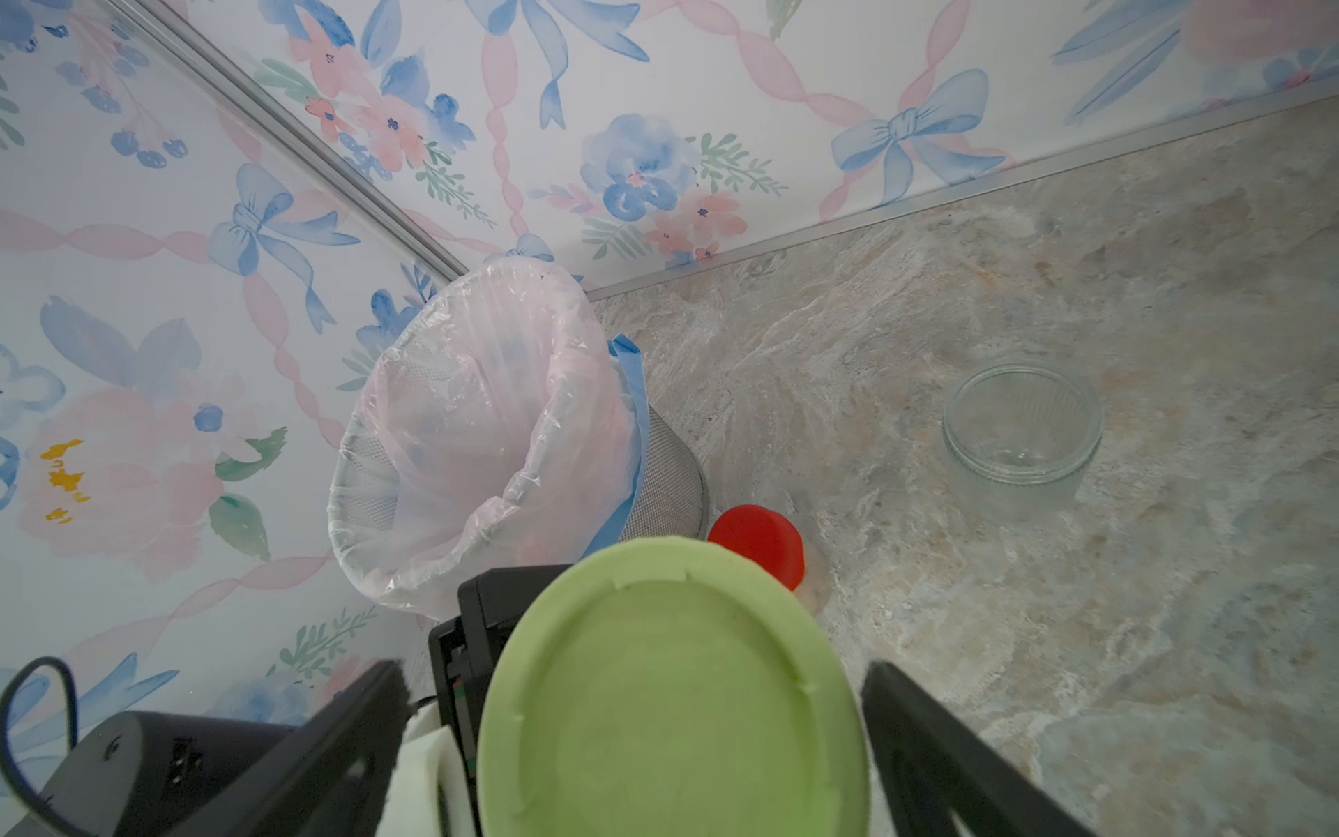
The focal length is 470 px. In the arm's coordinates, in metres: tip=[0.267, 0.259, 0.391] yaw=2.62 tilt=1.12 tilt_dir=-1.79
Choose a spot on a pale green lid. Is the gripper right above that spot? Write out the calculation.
Pale green lid: at (673, 695)
Where the gripper would land: (651, 687)
Offset right in the picture ≈ 0.003 m
Offset up in the picture ≈ -0.002 m
Picture right, in the arm's axes = (cos(yaw), sin(yaw)) = (cos(2.62), sin(2.62)) = (-0.867, 0.498)
Picture up, in the arm's axes = (-sin(yaw), cos(yaw)) = (-0.498, -0.867)
Move = offset right × picture right + offset up × picture up = 0.003 × (-0.867, 0.498) + (-0.002) × (-0.498, -0.867) = (-0.002, 0.003) m
Goal = tip + move = (0.267, 0.259) + (-0.002, 0.003) = (0.265, 0.262) m
Distance to move = √((-0.002)² + 0.003²) = 0.004 m
Lined up (within 0.02 m)? 0.004 < 0.02, so yes
